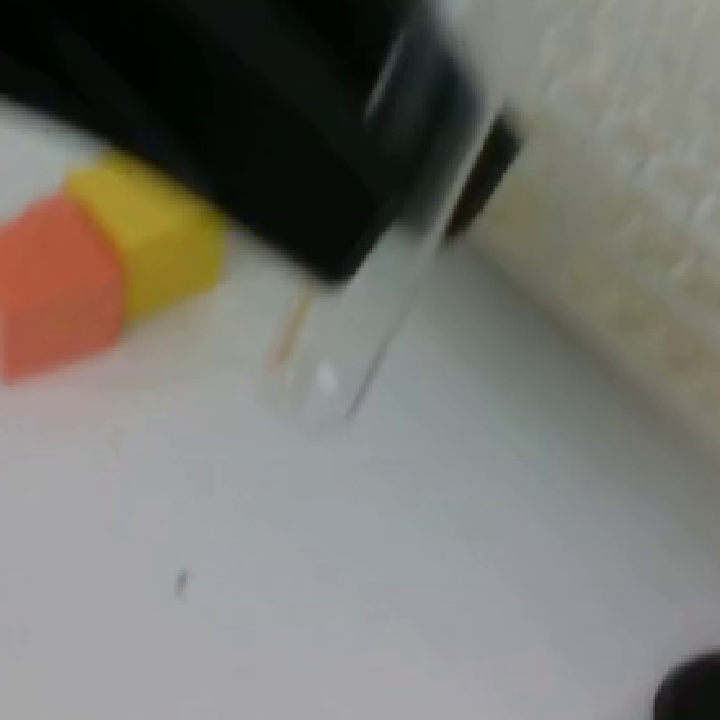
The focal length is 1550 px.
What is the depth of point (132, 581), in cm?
38.6
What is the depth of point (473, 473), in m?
0.424
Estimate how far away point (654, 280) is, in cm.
43.7
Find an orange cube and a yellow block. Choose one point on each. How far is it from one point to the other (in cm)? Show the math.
Orange cube: pixel (37, 277), depth ~ 40.7 cm
Yellow block: pixel (163, 230), depth ~ 42.8 cm
Difference across the image ~ 3.3 cm
Depth difference = 42.8 - 40.7 = 2.1 cm
Distance = sqrt(difference across the image**2 + depth difference**2) = sqrt(3.3**2 + 2.1**2) = 3.9 cm
